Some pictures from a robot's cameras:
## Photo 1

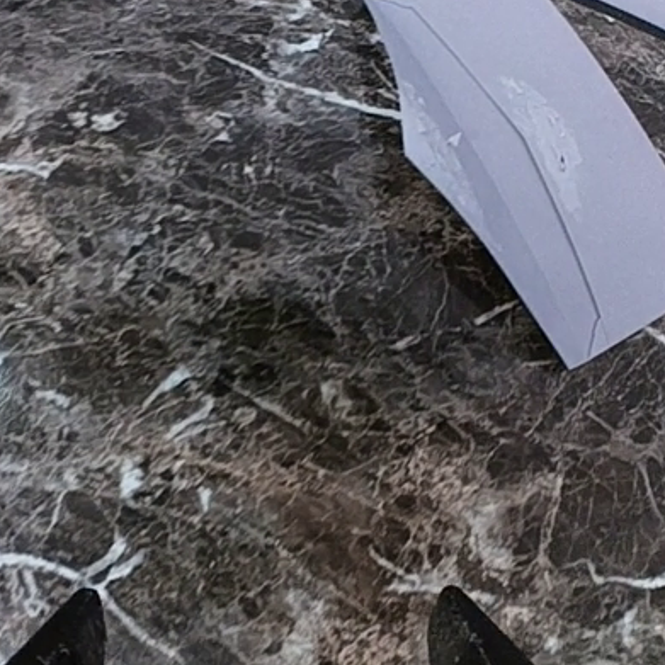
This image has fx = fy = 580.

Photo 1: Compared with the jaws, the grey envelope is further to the right in the image.
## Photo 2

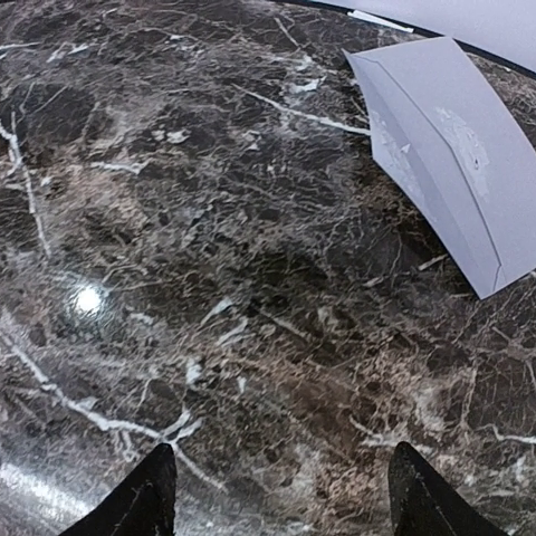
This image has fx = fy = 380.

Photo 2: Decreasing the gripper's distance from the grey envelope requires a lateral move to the right.
